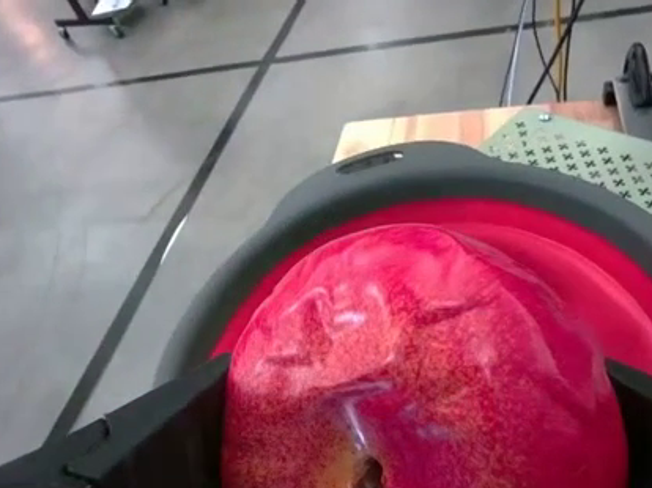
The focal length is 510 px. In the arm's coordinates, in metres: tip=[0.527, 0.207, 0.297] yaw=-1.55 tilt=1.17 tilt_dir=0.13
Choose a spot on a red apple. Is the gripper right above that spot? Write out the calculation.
Red apple: at (421, 392)
Where the gripper would land: (415, 376)
Offset right in the image ~ 0.004 m
Offset up in the image ~ -0.021 m
Image right, in the arm's axes = (cos(yaw), sin(yaw)) = (cos(-1.55), sin(-1.55)) = (0.021, -1.000)
Image up, in the arm's axes = (-sin(yaw), cos(yaw)) = (1.000, 0.021)
Move = offset right * image right + offset up * image up = 0.004 * (0.021, -1.000) + (-0.021) * (1.000, 0.021) = (-0.021, -0.004) m
Target = tip + move = (0.527, 0.207) + (-0.021, -0.004) = (0.506, 0.203) m
Distance to move = sqrt((-0.021)**2 + (-0.004)**2) = 0.021 m
Lined up (within 0.02 m)? 0.021 >= 0.02, so no
